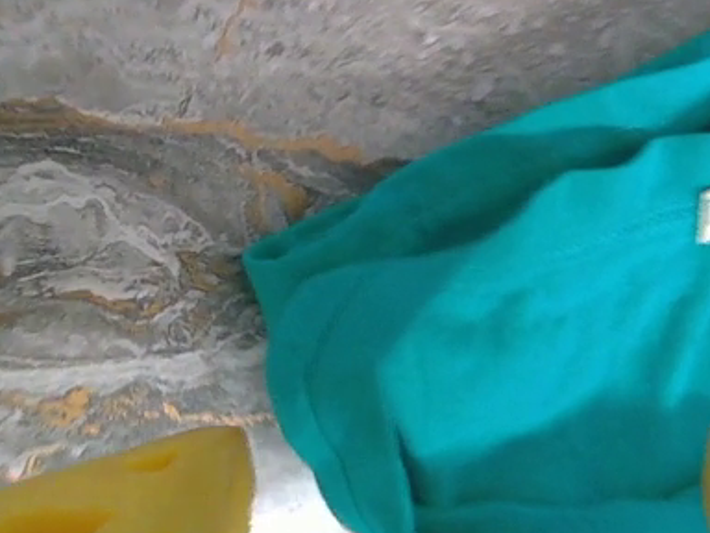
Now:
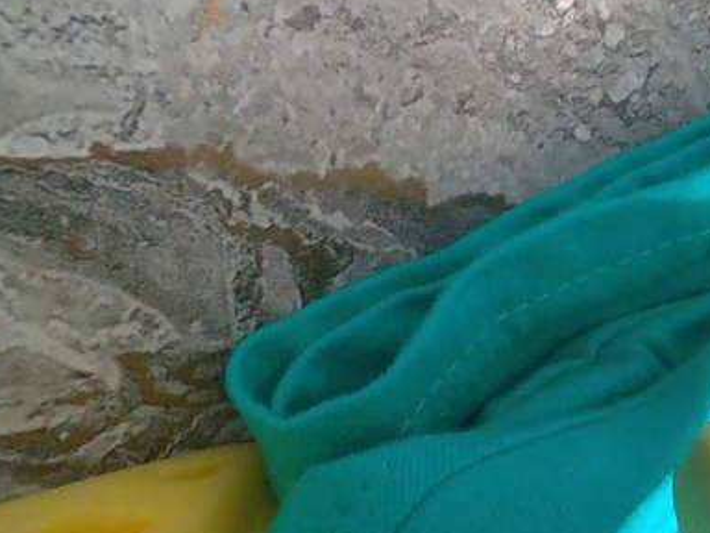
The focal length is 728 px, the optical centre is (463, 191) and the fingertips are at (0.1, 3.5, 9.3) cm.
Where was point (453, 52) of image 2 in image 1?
[365, 68]
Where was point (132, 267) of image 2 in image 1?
[185, 194]
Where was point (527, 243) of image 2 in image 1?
[420, 165]
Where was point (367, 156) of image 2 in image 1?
[319, 131]
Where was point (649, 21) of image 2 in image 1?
[489, 50]
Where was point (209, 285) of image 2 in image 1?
[230, 209]
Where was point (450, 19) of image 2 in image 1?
[360, 49]
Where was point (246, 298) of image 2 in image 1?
[252, 220]
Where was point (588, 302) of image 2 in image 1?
[469, 215]
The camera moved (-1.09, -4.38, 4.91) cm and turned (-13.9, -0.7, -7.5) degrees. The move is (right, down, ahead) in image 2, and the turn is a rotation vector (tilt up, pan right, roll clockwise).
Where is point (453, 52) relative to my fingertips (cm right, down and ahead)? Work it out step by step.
Same point in image 1: (365, 68)
Lens distortion: small
With the camera's turn undone = (365, 68) rotated by (13.9, 0.7, 7.5) degrees = (397, -137)
Shift in y = -137 − 52 = -189 px
Pixels from centre = -137 − 191 = -328 px
Depth = (focal length × move down − pixels from centre × move ahead) / shift = (728 × (-4.38) − (-328) × 4.91) / (-189) = (-3188.64 − (-1610.48)) / (-189) = -1578.16 / (-189) = 8.4 cm
Right of the camera = (x − centre x) × depth / focal length = (453 − 463) × 8.4 / 728 = -0.1 cm
Down from the camera = (y − centre y) × depth / focal length = (52 − 191) × 8.4 / 728 = -1.6 cm
From the fingertips = (right, down, depth) − fingertips = (-0.1, -1.6, 8.4) − (0.1, 3.5, 9.3) = (-0.2, -5.1, -0.9) cm
Between the fingers? no
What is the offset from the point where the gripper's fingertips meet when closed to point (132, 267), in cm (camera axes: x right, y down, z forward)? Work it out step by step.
Same point in image 1: (185, 194)
Lens distortion: small
With the camera's turn undone = (185, 194) rotated by (13.9, 0.7, 7.5) degrees = (199, -23)
Shift in y = -23 − 267 = -290 px
Pixels from centre = -23 − 191 = -214 px
Depth = (focal length × move down − pixels from centre × move ahead) / shift = (728 × (-4.38) − (-214) × 4.91) / (-290) = (-3188.64 − (-1050.74)) / (-290) = -2137.9 / (-290) = 7.4 cm
Right of the camera = (x − centre x) × depth / focal length = (132 − 463) × 7.4 / 728 = -3.4 cm
Down from the camera = (y − centre y) × depth / focal length = (267 − 191) × 7.4 / 728 = 0.8 cm
From the fingertips = (right, down, depth) − fingertips = (-3.4, 0.8, 7.4) − (0.1, 3.5, 9.3) = (-3.5, -2.7, -1.9) cm
Between the fingers? no
